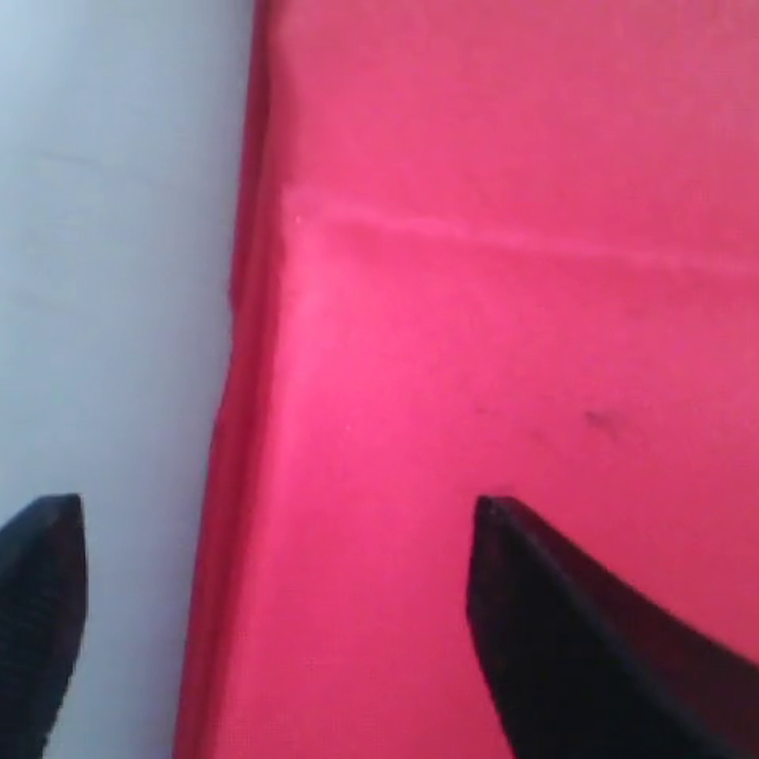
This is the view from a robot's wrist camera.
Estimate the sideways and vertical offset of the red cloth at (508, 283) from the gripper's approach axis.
right: 0.051 m; up: 0.022 m
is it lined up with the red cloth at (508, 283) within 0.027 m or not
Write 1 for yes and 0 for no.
0
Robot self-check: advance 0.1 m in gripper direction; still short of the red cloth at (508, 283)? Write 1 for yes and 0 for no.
0
